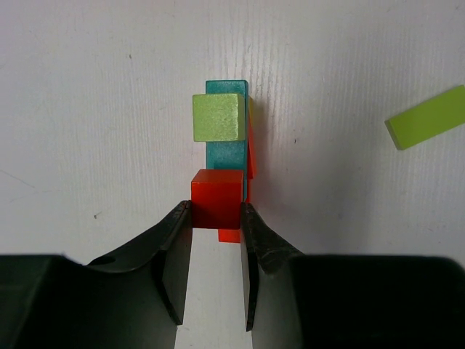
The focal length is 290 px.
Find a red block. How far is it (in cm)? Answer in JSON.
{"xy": [216, 189], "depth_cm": 14.3}
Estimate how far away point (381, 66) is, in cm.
20.7
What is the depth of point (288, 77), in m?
0.221
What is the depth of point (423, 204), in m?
0.215
